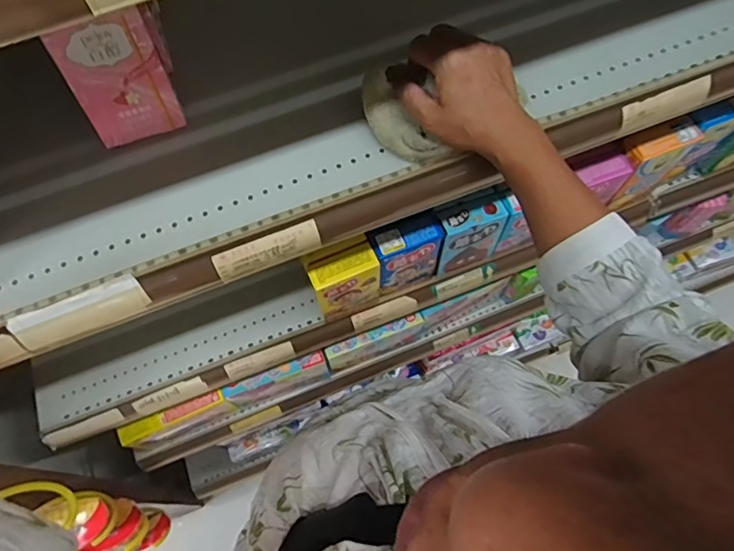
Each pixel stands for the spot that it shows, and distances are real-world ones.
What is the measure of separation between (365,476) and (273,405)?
72.9cm

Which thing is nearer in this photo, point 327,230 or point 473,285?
point 327,230

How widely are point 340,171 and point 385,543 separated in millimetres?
344

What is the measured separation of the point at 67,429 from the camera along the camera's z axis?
2.342 feet

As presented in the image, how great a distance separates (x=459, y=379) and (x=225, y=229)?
250 millimetres

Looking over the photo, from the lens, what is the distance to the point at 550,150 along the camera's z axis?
47.3 cm

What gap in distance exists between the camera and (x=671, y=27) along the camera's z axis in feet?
1.908

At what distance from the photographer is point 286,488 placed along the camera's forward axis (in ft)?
1.106

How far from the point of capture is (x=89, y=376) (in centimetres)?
74.3

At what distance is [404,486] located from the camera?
30.1 centimetres

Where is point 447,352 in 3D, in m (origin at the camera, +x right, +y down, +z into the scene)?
(0.184, 0.178, 1.237)

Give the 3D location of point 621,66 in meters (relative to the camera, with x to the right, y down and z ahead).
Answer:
(0.265, -0.218, 0.568)

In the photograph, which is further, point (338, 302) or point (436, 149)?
point (338, 302)

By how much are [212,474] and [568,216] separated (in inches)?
43.31

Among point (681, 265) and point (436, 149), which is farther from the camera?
point (681, 265)

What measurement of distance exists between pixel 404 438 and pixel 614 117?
40.7 cm

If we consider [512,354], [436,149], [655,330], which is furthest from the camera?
[512,354]

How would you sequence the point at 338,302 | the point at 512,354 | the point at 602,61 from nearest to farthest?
the point at 602,61 → the point at 338,302 → the point at 512,354

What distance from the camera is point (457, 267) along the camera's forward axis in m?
0.784

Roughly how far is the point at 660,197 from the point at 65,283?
874mm

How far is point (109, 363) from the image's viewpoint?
0.753 meters

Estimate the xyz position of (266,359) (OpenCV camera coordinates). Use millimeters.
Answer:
(-146, 121, 761)

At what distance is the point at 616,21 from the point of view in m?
0.797
